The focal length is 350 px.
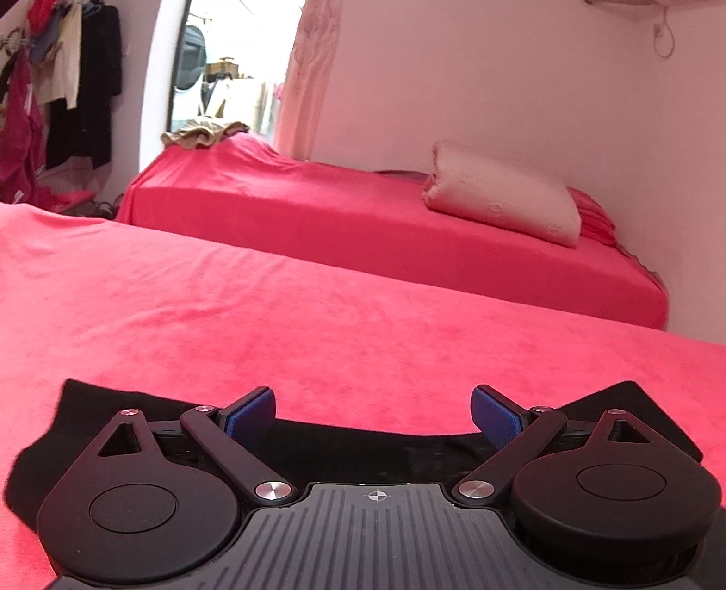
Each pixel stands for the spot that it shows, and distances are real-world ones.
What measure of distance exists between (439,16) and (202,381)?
5.097ft

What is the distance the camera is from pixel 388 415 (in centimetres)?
26.9

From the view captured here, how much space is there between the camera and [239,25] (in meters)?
2.009

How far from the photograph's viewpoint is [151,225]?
85.9 cm

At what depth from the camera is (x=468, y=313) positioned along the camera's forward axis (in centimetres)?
42.0

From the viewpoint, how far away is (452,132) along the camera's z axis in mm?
1315

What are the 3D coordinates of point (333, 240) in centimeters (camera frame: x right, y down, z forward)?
(-7.2, -13.5, 84.9)

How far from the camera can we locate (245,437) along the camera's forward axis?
109 millimetres

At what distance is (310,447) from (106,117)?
6.594ft

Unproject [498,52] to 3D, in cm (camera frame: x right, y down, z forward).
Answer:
(56.4, -104.3, 111.8)

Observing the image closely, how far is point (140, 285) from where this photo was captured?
1.115 ft

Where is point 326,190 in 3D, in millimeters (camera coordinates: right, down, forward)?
(-107, -304, 969)

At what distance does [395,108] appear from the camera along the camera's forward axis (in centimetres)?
129.3

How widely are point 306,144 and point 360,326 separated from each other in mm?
1282

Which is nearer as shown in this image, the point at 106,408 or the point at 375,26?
the point at 106,408

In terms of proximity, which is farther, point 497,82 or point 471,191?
point 497,82

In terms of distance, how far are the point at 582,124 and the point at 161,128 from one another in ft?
7.092

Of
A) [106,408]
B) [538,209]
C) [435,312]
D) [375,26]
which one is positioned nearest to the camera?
[106,408]

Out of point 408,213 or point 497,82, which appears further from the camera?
point 497,82

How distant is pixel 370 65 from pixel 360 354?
134.7 cm

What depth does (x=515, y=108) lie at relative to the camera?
1.223 meters

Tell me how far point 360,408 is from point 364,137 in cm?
133.5

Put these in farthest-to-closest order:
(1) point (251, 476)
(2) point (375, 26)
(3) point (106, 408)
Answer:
(2) point (375, 26) → (3) point (106, 408) → (1) point (251, 476)
